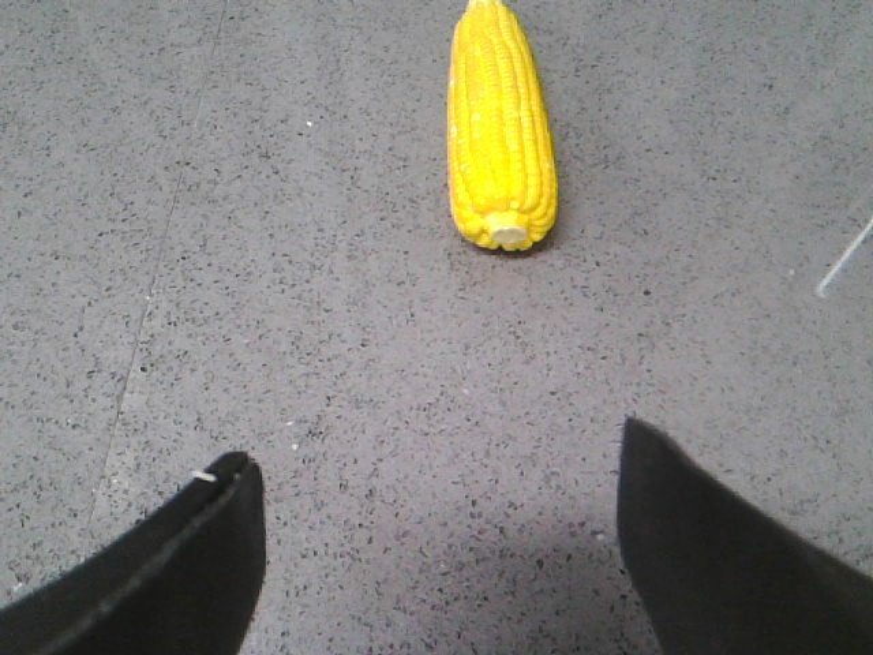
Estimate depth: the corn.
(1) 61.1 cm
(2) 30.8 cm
2
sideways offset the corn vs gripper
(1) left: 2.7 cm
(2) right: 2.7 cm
2
